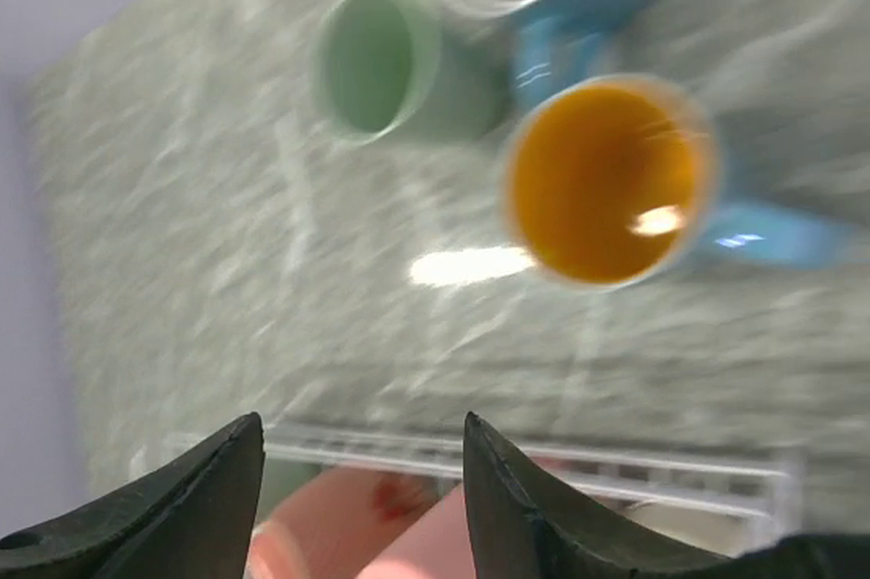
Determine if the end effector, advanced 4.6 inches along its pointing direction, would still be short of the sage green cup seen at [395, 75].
Yes.
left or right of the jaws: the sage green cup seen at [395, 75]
right
